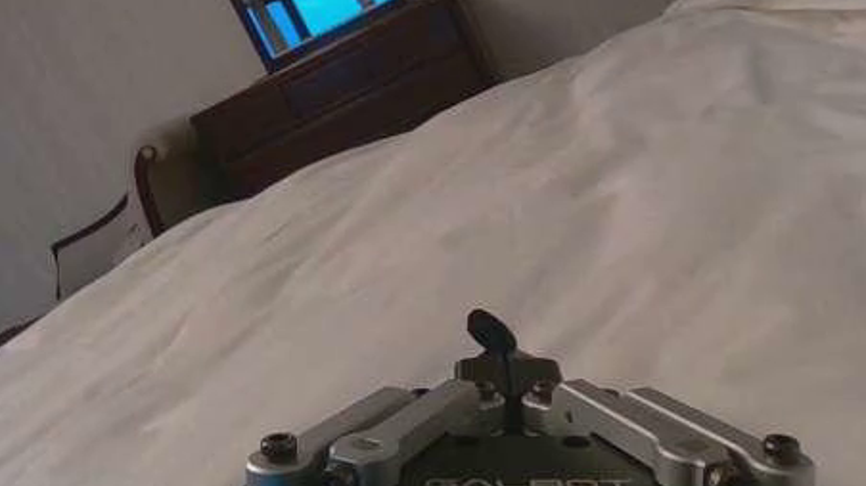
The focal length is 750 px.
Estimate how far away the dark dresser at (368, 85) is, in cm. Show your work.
Real span ≈ 114.8 cm
Edges: (215, 164), (473, 32)
Span in the image = √((473 - 215)² + (164 - 32)²) = 290 px
Distance from the camera = focal length · real span / span in the image = 750 · 114.8 / 290 = 296.9 cm
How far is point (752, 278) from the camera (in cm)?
30.9
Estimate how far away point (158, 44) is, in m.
3.386
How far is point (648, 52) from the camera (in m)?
0.818
